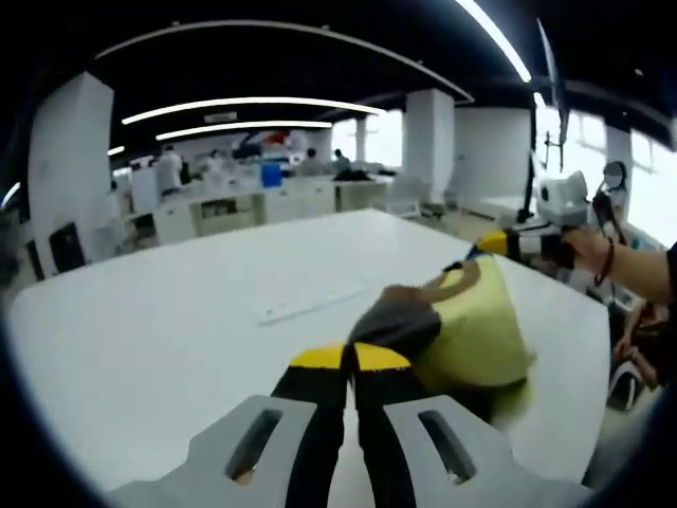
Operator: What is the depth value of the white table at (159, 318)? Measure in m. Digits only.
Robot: 0.354
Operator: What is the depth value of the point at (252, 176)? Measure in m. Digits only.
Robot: 2.095
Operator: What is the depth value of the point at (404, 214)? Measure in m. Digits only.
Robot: 2.502
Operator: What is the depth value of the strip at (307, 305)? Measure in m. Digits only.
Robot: 0.435
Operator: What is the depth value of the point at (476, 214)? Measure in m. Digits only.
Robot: 3.875
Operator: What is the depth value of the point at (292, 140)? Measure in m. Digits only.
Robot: 5.485
